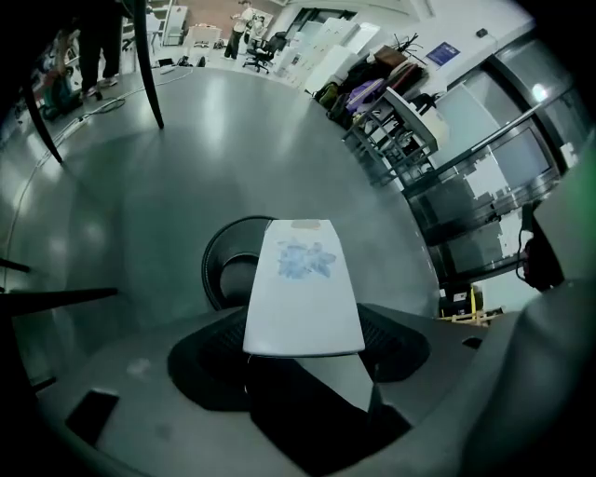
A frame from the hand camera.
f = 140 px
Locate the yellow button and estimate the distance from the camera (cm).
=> This photo doesn't show any yellow button.
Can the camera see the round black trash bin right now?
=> Yep
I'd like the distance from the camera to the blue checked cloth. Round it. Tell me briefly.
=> The camera can't see the blue checked cloth from here.
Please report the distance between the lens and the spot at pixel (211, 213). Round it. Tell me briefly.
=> Depth: 49 cm.
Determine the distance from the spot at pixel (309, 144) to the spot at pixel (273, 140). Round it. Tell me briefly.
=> I'd say 34 cm.
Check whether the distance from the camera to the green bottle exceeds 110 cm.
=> I don't see any green bottle in this image.
